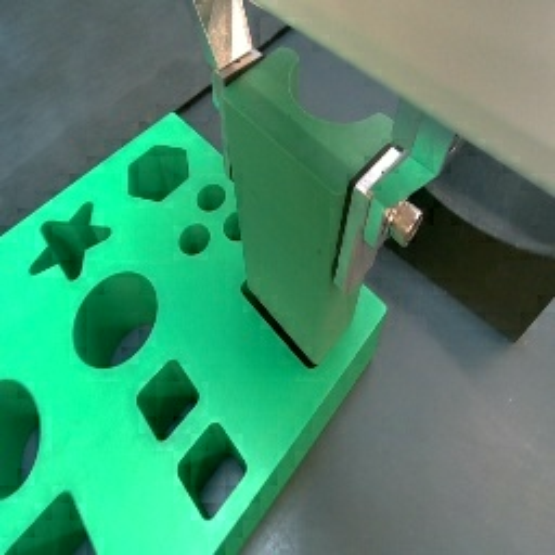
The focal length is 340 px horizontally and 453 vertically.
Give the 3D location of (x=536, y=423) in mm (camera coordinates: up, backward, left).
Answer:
(-70, -217, -171)

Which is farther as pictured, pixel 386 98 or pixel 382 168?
pixel 386 98

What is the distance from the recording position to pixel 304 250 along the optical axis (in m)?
0.133

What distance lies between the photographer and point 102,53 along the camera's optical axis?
34.0 cm

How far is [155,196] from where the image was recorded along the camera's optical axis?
30.6 centimetres

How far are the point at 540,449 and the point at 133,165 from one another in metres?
0.326

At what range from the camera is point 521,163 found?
6.4cm

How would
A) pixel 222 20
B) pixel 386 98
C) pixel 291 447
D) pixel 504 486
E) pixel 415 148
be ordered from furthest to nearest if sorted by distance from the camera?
pixel 386 98, pixel 504 486, pixel 291 447, pixel 222 20, pixel 415 148

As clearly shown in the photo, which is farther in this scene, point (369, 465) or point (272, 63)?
point (369, 465)

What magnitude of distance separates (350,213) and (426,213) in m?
0.159

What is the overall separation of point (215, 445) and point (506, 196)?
0.915 feet

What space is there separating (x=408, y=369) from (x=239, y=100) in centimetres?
18.4

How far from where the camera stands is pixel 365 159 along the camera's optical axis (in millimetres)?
109

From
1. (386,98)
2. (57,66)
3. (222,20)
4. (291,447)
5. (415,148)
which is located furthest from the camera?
(386,98)

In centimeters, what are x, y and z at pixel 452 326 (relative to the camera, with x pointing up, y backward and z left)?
(-2.6, -25.1, -13.4)

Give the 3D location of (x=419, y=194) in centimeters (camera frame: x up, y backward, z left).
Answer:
(4.6, -23.9, -10.5)

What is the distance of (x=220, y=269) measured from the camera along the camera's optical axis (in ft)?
0.732

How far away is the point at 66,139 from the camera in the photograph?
32.7 cm

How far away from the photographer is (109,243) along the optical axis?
23.8 centimetres

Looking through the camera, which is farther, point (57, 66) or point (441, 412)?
point (57, 66)

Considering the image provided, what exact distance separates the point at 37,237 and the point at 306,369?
20.7 centimetres

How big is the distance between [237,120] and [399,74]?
0.221 ft

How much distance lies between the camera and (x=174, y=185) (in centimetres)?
30.8
